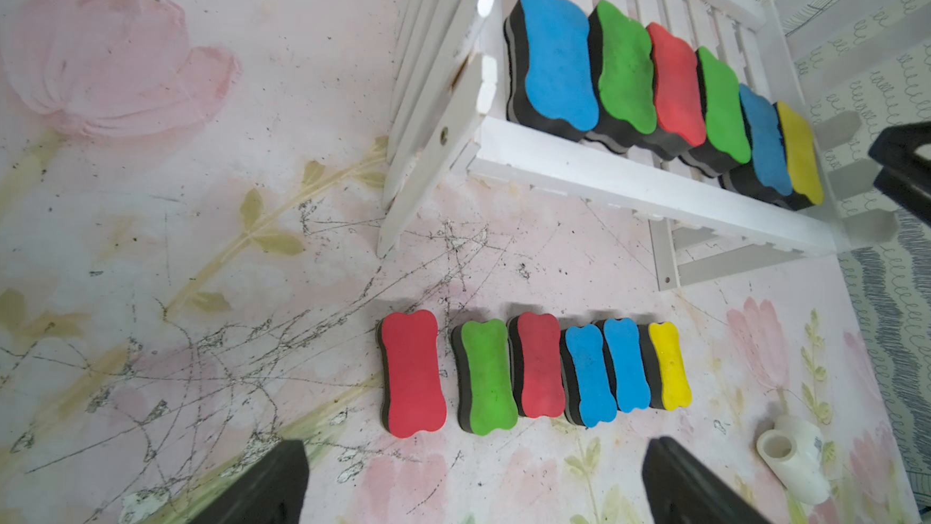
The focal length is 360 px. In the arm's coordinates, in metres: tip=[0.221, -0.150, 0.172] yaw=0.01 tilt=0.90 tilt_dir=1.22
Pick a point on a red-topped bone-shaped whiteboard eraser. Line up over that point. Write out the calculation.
Red-topped bone-shaped whiteboard eraser: at (413, 396)
Where the gripper would land: (376, 425)
Error right in the image ≈ 0.017 m
Error up in the image ≈ 0.016 m
Image right, in the arm's axes = (cos(yaw), sin(yaw)) = (cos(0.01), sin(0.01)) = (1.000, 0.010)
Image up, in the arm's axes = (-sin(yaw), cos(yaw)) = (-0.010, 1.000)
Move = error right * image right + error up * image up = 0.017 * (1.000, 0.010) + 0.016 * (-0.010, 1.000) = (0.017, 0.016) m
Goal = tip + move = (0.221, -0.150) + (0.017, 0.016) = (0.238, -0.134) m
Distance to move = sqrt(0.017^2 + 0.016^2) = 0.023 m
Lined up already (within 0.02 m)? 0.023 >= 0.02, so no
